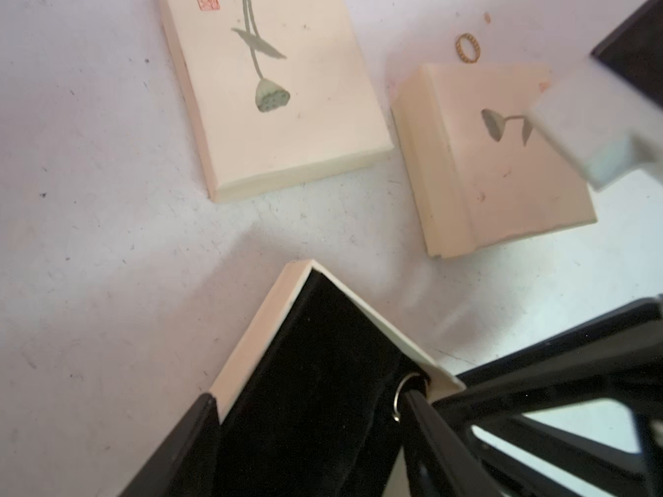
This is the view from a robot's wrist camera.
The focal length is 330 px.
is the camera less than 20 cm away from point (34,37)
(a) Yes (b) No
(a)
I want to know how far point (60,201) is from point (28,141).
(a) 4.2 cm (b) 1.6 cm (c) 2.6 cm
(c)
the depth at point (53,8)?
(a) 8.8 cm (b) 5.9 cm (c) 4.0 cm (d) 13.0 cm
(d)
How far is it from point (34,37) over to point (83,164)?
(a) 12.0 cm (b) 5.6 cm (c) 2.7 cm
(b)
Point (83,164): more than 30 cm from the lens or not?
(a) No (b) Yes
(a)
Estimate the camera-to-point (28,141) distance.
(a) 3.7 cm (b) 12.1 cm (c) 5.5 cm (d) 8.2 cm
(b)
